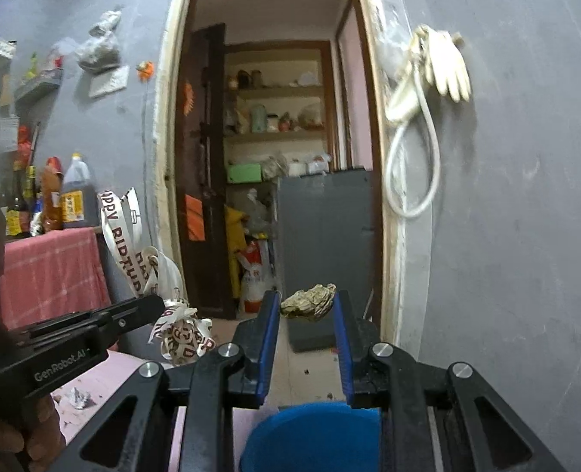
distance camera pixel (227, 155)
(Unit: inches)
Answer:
77.8
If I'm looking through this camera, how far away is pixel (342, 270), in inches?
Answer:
46.1
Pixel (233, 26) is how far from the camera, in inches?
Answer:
64.0
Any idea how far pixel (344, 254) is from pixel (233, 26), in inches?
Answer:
78.1
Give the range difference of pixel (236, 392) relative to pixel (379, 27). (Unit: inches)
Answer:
-23.7
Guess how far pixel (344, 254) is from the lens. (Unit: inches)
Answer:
45.7
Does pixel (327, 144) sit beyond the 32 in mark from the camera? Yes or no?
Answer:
yes
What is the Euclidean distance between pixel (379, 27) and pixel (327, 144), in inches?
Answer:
49.9
